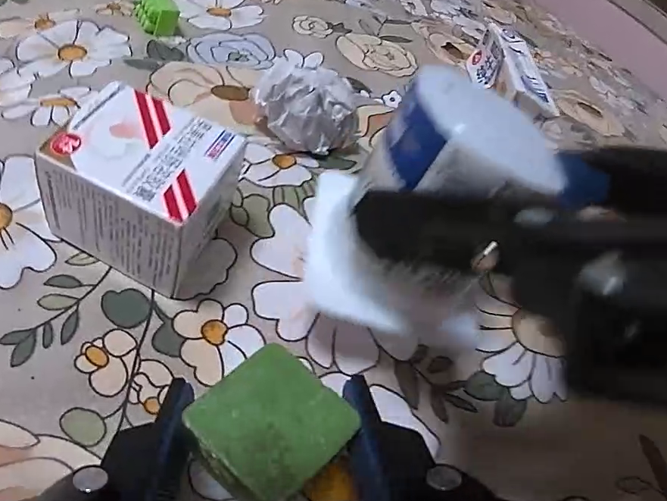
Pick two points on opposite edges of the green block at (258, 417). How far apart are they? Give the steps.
Actual span ≈ 2.9 cm
Endpoints: (221, 380), (315, 475)
Apparent span = √((315 - 221)² + (475 - 380)²) = 134 px
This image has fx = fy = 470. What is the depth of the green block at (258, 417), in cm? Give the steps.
Depth = focal length × actual span / apparent span = 470 × 2.9 / 134 = 10.2 cm
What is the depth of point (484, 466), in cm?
13.9
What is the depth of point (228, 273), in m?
0.17
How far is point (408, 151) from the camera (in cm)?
10.6
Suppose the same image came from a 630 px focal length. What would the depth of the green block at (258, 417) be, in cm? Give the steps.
Depth = focal length × actual span / apparent span = 630 × 2.9 / 134 = 13.6 cm
